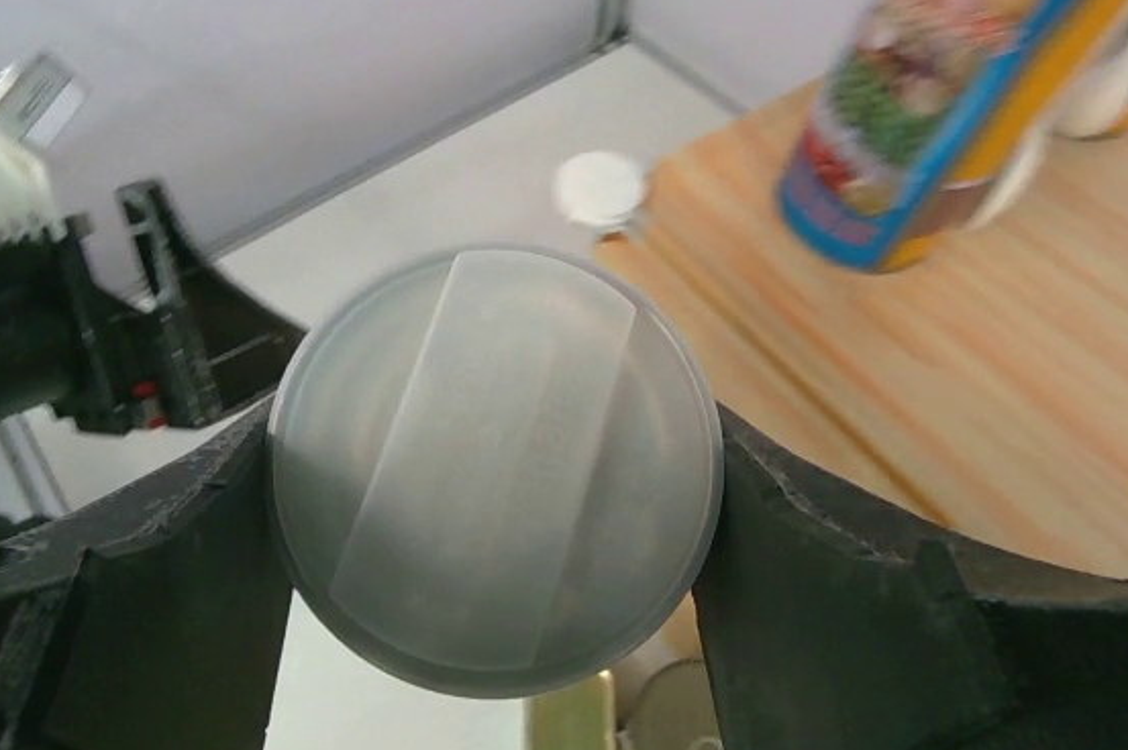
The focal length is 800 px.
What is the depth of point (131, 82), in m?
0.626
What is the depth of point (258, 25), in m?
0.662
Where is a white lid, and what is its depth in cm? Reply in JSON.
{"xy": [494, 429], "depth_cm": 11.3}
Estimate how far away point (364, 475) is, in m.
0.112
